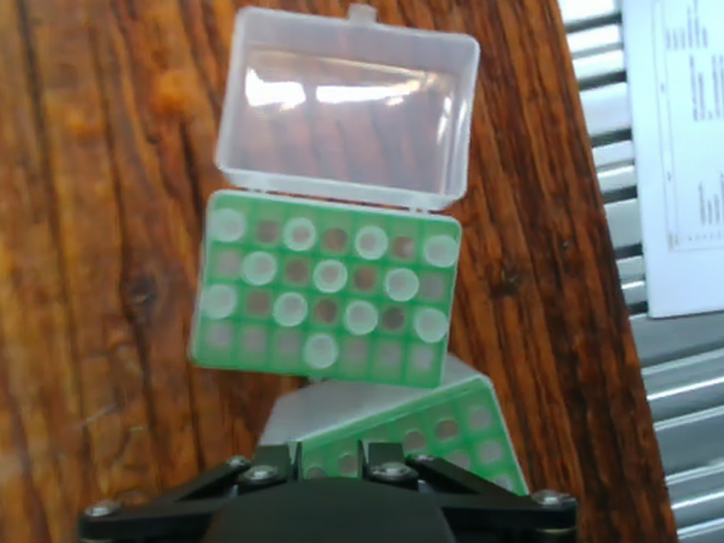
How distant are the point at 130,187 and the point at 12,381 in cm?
15.1

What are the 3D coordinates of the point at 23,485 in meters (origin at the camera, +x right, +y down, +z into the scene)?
(-0.227, 0.144, 0.457)

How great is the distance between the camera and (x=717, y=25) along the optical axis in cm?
48.0

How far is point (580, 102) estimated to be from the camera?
18.72 inches

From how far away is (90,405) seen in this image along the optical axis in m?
0.459

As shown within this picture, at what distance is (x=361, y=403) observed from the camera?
14.57 inches

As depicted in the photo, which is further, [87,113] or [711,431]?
[711,431]

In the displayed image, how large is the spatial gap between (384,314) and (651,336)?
0.249 meters

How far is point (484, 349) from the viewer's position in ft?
1.567

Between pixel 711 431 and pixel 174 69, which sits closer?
pixel 174 69

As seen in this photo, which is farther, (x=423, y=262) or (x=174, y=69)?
(x=174, y=69)

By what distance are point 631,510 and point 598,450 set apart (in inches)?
1.90

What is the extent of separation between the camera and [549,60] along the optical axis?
1.552 ft

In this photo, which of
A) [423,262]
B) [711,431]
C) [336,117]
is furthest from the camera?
[711,431]

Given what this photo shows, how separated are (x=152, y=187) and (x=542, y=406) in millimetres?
306

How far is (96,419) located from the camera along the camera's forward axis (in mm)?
460

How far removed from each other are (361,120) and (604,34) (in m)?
0.185

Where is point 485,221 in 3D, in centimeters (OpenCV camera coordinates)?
(8.5, -3.5, 47.4)

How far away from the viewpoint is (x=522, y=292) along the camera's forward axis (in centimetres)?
47.8

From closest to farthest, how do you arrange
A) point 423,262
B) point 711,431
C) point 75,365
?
point 423,262 < point 75,365 < point 711,431

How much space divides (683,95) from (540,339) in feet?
0.637

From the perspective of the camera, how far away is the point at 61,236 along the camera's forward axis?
45.5 cm

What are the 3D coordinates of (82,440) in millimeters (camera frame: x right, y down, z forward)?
(-188, 113, 459)
